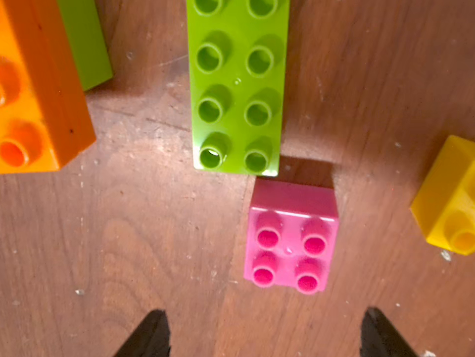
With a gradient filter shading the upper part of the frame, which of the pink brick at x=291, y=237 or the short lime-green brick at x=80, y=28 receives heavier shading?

The short lime-green brick.

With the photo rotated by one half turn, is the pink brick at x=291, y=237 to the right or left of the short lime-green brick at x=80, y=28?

Left.

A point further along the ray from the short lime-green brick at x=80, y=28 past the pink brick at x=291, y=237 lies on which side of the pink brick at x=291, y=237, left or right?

Right.

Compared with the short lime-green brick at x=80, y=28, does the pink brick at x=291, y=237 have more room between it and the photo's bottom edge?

No.

